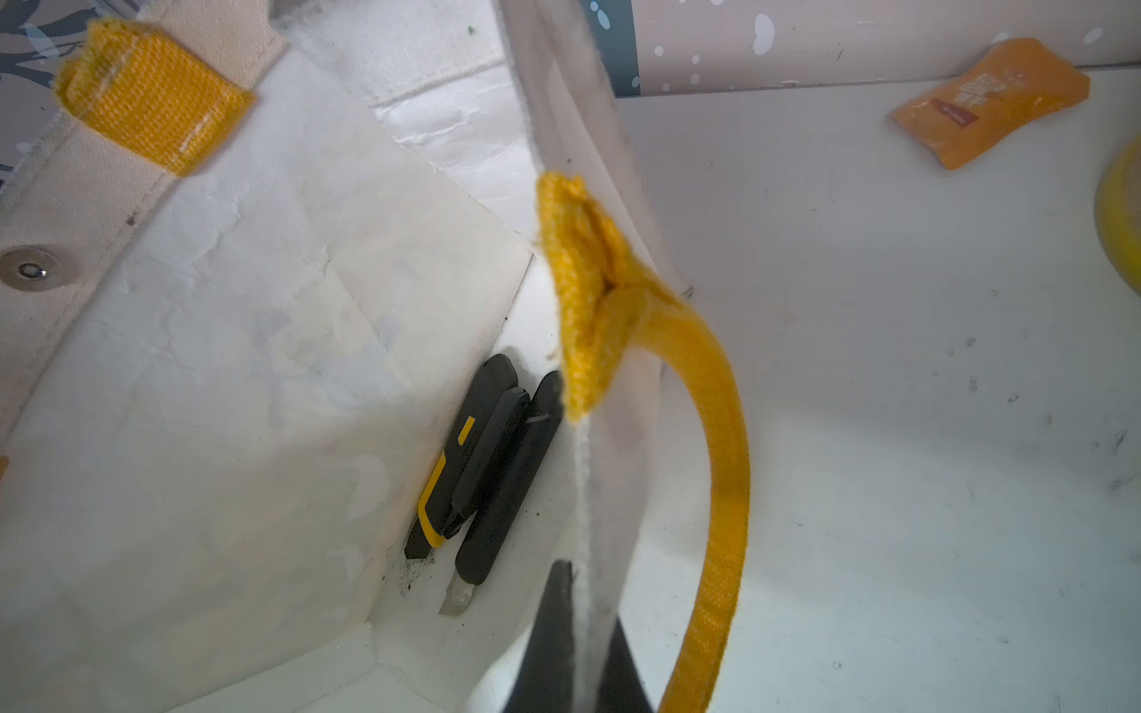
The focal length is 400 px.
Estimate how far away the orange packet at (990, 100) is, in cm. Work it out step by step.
Actual size: about 5.6 cm
Edge pixels: (972, 66), (1009, 134)
Size in the image = sqrt((1009 - 972)^2 + (134 - 66)^2) = 77 px
Distance = focal length * actual size / size in the image = 400 * 5.6 / 77 = 29.1 cm
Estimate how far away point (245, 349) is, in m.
0.188
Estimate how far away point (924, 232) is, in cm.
26.8
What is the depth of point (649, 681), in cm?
23.2
